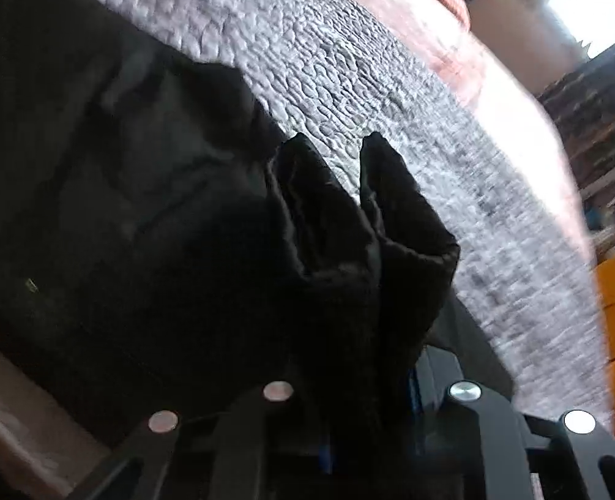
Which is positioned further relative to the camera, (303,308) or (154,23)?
(154,23)

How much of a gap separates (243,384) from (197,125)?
0.527 feet

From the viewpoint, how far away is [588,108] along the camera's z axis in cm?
239.8

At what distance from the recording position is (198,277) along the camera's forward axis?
0.203m

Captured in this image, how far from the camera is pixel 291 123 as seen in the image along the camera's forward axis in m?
0.346

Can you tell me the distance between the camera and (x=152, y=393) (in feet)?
0.586

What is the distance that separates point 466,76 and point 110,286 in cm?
92.7

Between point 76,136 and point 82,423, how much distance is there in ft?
0.519

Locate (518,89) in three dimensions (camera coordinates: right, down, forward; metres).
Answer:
(0.835, -0.656, 1.245)

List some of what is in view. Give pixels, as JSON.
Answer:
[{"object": "pants", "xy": [356, 245]}]

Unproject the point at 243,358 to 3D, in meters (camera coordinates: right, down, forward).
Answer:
(-0.037, 0.060, 0.201)

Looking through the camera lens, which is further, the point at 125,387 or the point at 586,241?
the point at 586,241

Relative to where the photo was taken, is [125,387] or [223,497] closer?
[223,497]

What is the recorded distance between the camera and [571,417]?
6.0 centimetres

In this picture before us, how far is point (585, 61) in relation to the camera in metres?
2.222

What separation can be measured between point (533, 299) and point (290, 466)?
494 millimetres

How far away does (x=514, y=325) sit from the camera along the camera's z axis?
1.277 feet

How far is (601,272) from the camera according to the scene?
1.946 meters
